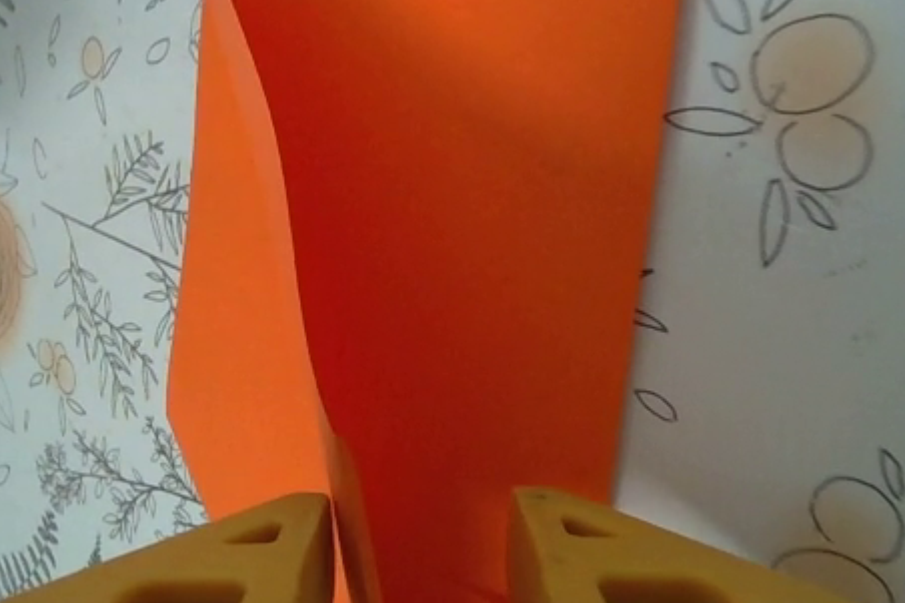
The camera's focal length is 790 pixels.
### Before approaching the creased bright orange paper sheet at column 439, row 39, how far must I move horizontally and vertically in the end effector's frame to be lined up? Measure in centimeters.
Move 0.3cm right and 4.8cm up.

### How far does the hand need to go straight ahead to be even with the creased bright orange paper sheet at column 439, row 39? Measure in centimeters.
I'd say 4.7cm.

